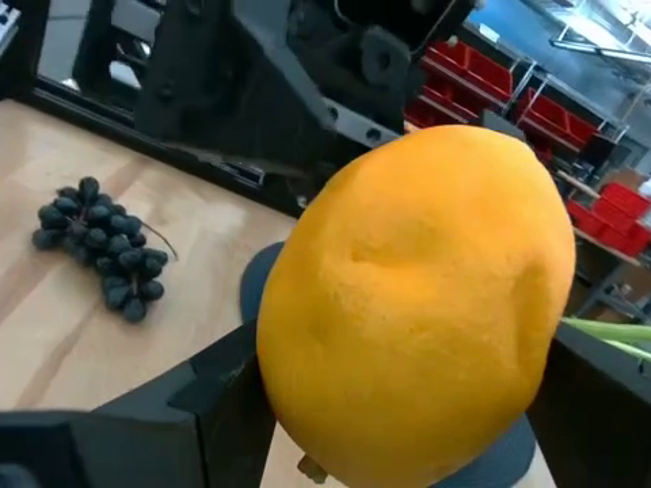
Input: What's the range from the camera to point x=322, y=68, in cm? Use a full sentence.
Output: In this image, the depth of point x=322, y=68 is roughly 17.2 centimetres.
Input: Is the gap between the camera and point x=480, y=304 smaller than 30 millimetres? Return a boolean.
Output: False
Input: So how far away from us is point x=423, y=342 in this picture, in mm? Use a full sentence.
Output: Along the camera's viewing axis, point x=423, y=342 is 66 millimetres out.
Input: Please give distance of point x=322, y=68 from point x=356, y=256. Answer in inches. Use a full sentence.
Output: The 3D distance between point x=322, y=68 and point x=356, y=256 comes to 4.8 inches.
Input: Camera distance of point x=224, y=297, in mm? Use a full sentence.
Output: Point x=224, y=297 has a depth from the camera of 434 millimetres.
